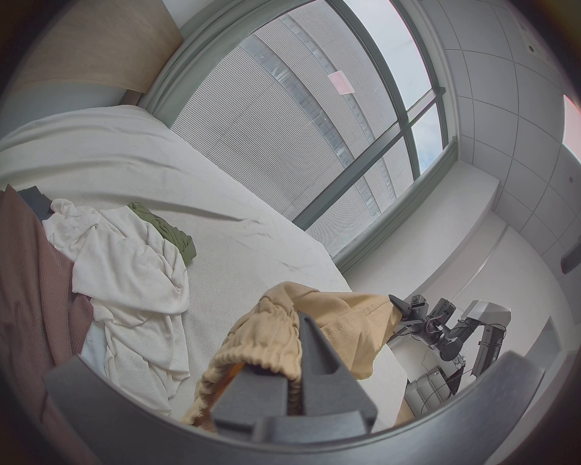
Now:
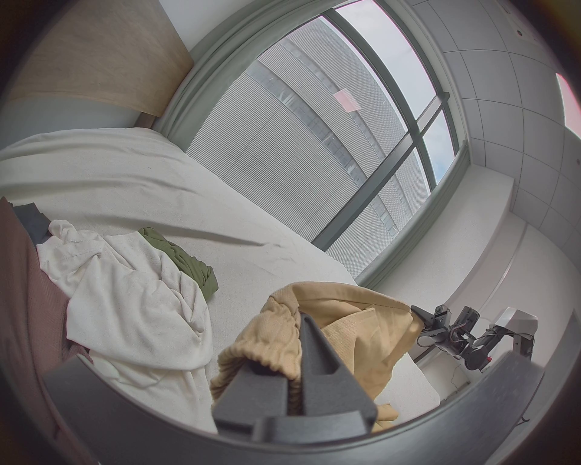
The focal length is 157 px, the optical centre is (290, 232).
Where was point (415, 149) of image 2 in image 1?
[402, 137]
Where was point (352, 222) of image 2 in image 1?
[333, 203]
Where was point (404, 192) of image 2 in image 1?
[390, 177]
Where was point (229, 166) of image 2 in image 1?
[213, 143]
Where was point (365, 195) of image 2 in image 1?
[347, 178]
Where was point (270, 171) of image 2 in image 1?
[254, 149]
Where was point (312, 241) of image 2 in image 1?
[294, 220]
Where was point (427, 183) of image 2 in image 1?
[411, 171]
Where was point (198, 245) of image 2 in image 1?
[179, 218]
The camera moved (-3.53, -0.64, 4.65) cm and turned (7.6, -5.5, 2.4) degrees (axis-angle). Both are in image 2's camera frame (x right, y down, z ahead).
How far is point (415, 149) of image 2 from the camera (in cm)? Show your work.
Same point in image 1: (402, 137)
Lens distortion: too large to triangulate
Depth by eye ≈ 129.4 cm
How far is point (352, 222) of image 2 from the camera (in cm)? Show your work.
Same point in image 1: (333, 203)
Lens distortion: small
Without the rotation = (333, 203) rotated by (-7.6, 5.5, -2.4) degrees = (348, 221)
Disparity in x = 348 - 352 = -4 px, too small to triangulate
Depth by eye ≈ 143.5 cm
